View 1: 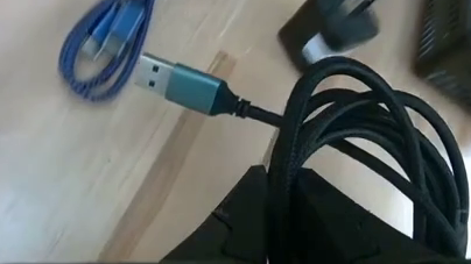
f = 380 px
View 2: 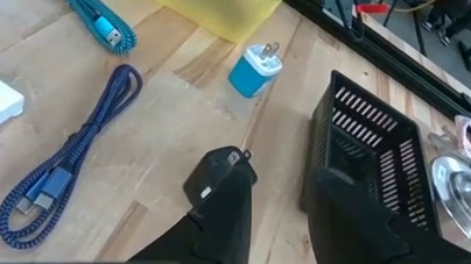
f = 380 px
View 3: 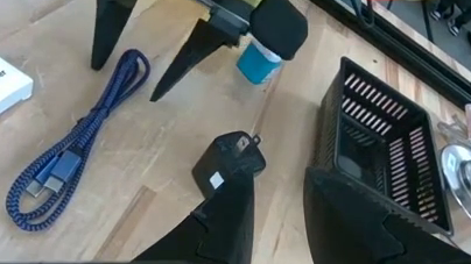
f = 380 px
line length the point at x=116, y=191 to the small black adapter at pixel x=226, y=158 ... 6.9 cm
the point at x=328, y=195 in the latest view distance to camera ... 8.4 cm
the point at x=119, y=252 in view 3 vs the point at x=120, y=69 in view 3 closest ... the point at x=119, y=252 in view 3
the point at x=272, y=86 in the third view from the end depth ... 19.7 cm
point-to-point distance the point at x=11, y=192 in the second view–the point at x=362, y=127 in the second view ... 32.2 cm
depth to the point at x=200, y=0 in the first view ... 19.5 cm
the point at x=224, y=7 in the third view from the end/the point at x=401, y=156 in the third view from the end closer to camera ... the point at x=401, y=156 in the third view from the end
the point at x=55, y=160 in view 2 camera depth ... 22.5 cm
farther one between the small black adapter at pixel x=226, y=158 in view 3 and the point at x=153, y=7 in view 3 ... the point at x=153, y=7 in view 3
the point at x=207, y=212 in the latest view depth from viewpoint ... 7.7 cm
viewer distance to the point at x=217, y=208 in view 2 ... 7.9 cm
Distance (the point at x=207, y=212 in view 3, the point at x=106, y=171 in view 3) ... 17.7 cm
